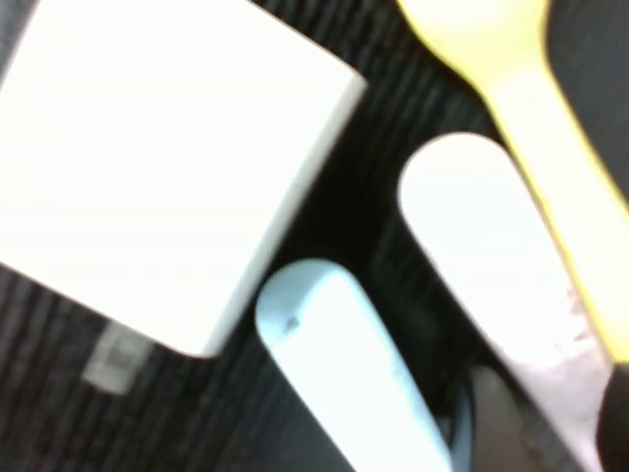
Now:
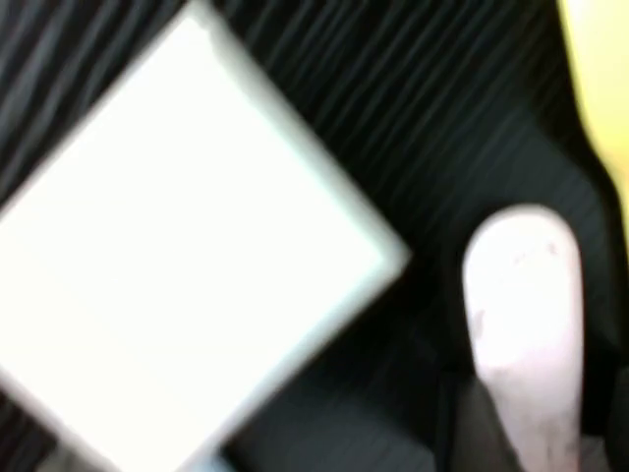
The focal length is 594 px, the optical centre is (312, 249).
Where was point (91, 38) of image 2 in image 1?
out of view
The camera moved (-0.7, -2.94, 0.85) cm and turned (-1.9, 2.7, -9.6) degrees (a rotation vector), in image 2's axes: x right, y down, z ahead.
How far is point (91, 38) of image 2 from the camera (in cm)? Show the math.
In image 1: out of view, so can't triangulate
Estimated depth: about 9.7 cm
